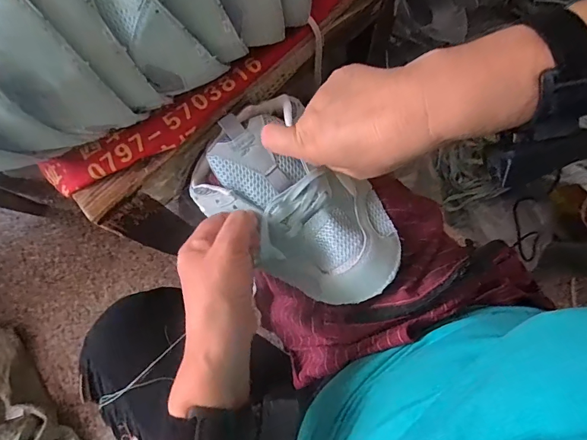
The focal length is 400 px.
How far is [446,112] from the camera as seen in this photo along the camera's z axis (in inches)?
9.21

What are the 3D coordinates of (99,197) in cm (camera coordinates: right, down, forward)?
(-17.7, -2.0, 36.3)

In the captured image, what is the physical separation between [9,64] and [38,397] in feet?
2.374

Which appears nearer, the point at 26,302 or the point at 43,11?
the point at 43,11

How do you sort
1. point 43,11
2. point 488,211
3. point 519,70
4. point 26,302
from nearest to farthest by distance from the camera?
point 519,70 → point 43,11 → point 488,211 → point 26,302

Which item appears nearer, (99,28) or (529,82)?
(529,82)

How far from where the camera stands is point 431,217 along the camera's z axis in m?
0.394

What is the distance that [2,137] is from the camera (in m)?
0.295

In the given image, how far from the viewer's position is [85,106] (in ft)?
0.981

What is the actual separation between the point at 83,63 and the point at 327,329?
0.957 feet

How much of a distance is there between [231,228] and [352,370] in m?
0.166

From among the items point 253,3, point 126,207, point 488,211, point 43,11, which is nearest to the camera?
point 43,11

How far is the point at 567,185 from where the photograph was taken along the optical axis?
0.684 metres

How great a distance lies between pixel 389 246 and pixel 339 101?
131mm

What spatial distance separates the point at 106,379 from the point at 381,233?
295mm

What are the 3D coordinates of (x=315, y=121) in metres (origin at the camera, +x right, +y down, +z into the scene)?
(0.016, -0.070, 0.283)

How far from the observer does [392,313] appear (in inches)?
13.36

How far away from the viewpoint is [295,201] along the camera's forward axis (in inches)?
13.65

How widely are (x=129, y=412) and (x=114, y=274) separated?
493 mm

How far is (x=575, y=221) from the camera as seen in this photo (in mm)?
712

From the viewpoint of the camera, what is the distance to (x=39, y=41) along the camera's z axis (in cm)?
25.7

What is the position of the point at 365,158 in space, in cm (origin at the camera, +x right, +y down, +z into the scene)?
(4.9, -4.2, 26.6)

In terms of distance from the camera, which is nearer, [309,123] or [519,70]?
[519,70]
